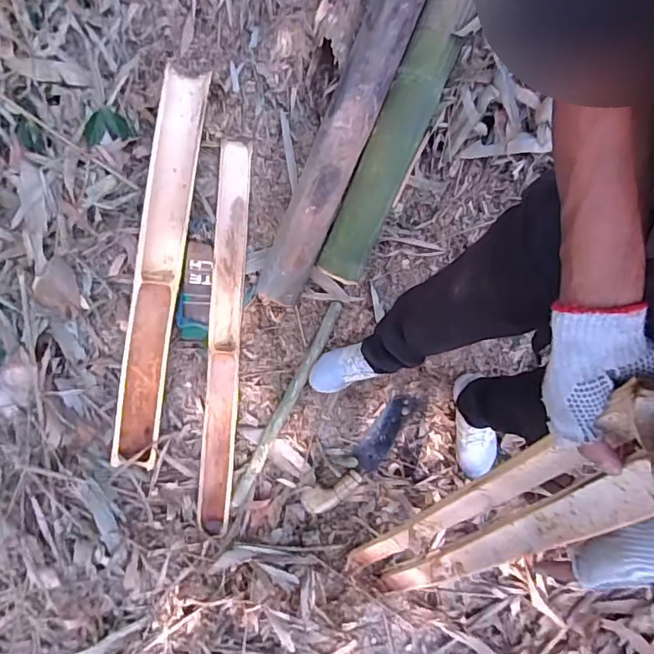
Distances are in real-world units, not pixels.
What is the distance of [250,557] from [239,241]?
778 mm

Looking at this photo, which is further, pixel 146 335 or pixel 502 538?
pixel 146 335

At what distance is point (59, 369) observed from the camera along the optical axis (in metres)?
1.281

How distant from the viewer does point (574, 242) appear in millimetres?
370

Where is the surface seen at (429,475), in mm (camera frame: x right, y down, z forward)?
(249, 362, 1220)

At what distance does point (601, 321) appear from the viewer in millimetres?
373

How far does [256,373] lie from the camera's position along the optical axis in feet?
4.158

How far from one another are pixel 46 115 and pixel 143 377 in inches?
28.14

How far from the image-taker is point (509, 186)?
118.9 cm

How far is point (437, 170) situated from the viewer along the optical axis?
1.216 metres

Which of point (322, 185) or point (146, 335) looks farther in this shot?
point (146, 335)

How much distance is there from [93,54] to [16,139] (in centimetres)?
30.3

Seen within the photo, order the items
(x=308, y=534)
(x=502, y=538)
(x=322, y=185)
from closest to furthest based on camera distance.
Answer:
(x=502, y=538), (x=322, y=185), (x=308, y=534)

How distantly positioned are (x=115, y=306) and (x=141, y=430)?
0.328 metres

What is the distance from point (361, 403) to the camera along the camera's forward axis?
127.5 centimetres

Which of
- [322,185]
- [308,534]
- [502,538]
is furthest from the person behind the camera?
[308,534]

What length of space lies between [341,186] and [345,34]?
337 mm

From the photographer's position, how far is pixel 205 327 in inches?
48.67

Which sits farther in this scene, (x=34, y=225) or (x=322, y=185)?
(x=34, y=225)

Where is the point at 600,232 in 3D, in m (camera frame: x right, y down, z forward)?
(0.199, -0.069, 0.360)

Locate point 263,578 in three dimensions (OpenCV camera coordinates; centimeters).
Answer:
(-15.4, 60.2, 119.8)

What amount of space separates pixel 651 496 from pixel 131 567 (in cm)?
117.1

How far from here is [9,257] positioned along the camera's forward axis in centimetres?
129.1
